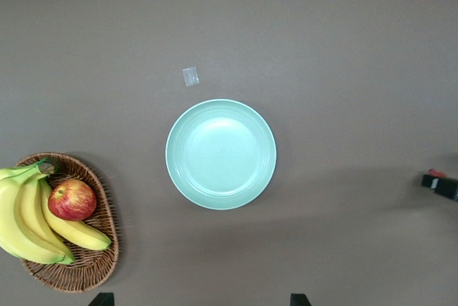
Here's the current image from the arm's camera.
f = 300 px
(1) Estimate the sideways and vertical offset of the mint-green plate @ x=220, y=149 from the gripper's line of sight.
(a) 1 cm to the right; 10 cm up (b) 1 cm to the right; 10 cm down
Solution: (a) 1 cm to the right; 10 cm up
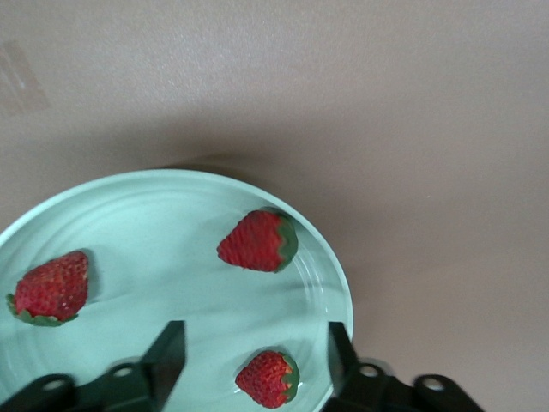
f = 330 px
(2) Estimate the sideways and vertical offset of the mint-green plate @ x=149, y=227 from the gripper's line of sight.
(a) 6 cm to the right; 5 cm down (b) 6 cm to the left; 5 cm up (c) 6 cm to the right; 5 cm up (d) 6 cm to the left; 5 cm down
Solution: (b) 6 cm to the left; 5 cm up
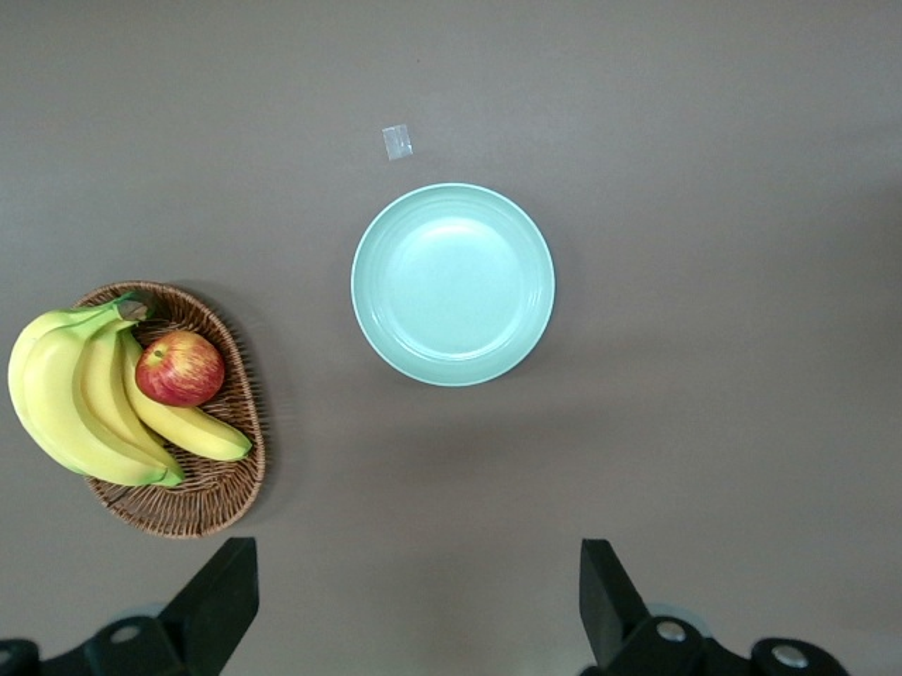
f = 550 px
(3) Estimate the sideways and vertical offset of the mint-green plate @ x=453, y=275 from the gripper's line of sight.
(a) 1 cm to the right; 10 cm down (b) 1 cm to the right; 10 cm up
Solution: (b) 1 cm to the right; 10 cm up
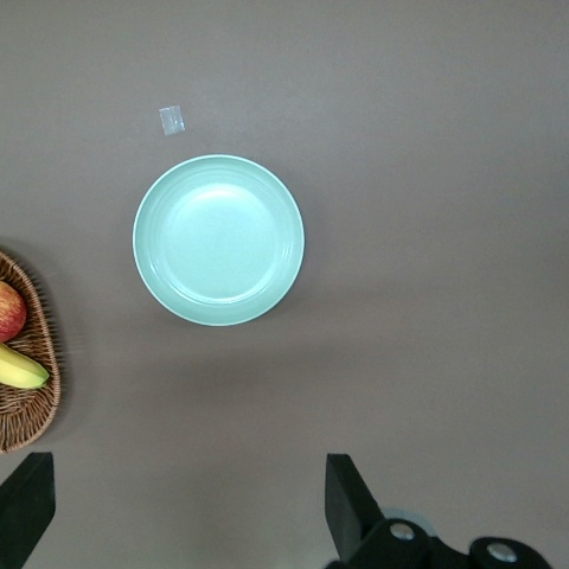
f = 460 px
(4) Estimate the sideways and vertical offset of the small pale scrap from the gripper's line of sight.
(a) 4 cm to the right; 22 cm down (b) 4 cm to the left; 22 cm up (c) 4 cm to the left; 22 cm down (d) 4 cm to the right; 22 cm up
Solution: (b) 4 cm to the left; 22 cm up
